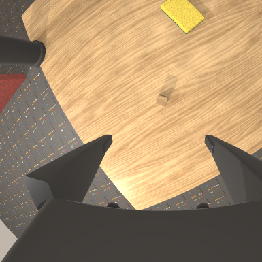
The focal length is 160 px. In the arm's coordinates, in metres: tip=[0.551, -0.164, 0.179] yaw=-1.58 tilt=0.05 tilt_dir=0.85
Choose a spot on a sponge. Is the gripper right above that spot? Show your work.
Sponge: at (182, 12)
Going straight down, the gripper lands at: (162, 104)
Gap right in the image ≈ 0.053 m
Gap up in the image ≈ 0.236 m
Image right, in the arm's axes = (cos(yaw), sin(yaw)) = (cos(-1.58), sin(-1.58)) = (-0.009, -1.000)
Image up, in the arm's axes = (-sin(yaw), cos(yaw)) = (1.000, -0.009)
Move = gap right * image right + gap up * image up = 0.053 * (-0.009, -1.000) + 0.236 * (1.000, -0.009) = (0.236, -0.055) m
New position = tip + move = (0.551, -0.164) + (0.236, -0.055) = (0.787, -0.219) m
Distance to move = sqrt(0.236^2 + (-0.055)^2) = 0.242 m
Lined up (within 0.02 m)? 0.242 >= 0.02, so no
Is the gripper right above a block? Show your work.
Block: at (162, 100)
Going straight down, the gripper lands at: (162, 104)
Gap right in the image ≈ -0.001 m
Gap up in the image ≈ 0.009 m
Image right, in the arm's axes = (cos(yaw), sin(yaw)) = (cos(-1.58), sin(-1.58)) = (-0.009, -1.000)
Image up, in the arm's axes = (-sin(yaw), cos(yaw)) = (1.000, -0.009)
Move = gap right * image right + gap up * image up = -0.001 * (-0.009, -1.000) + 0.009 * (1.000, -0.009) = (0.009, 0.001) m
New position = tip + move = (0.551, -0.164) + (0.009, 0.001) = (0.560, -0.163) m
Distance to move = sqrt(0.009^2 + 0.001^2) = 0.009 m
Lined up (within 0.02 m)? 0.009 < 0.02, so yes
